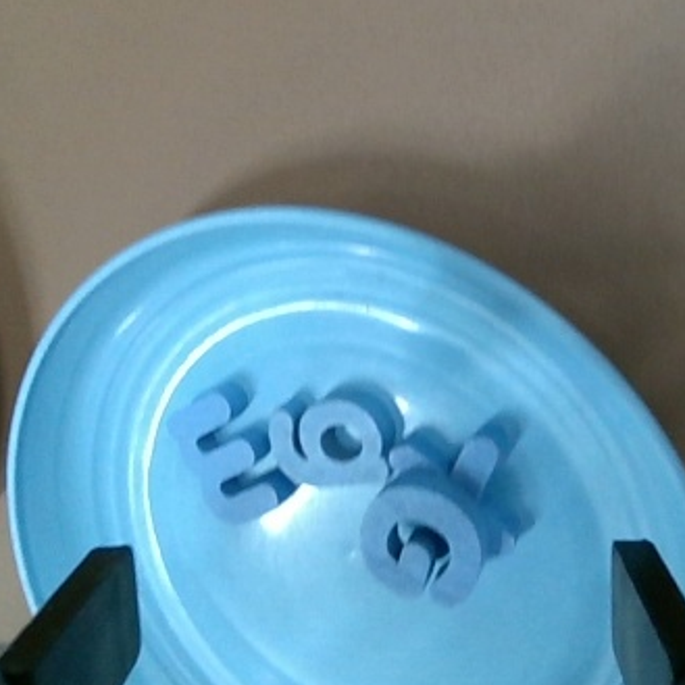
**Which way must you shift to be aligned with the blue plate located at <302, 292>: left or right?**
Looks like left.

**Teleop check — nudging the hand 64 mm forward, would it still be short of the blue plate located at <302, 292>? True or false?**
false

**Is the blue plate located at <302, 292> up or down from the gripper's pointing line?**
Shift up.

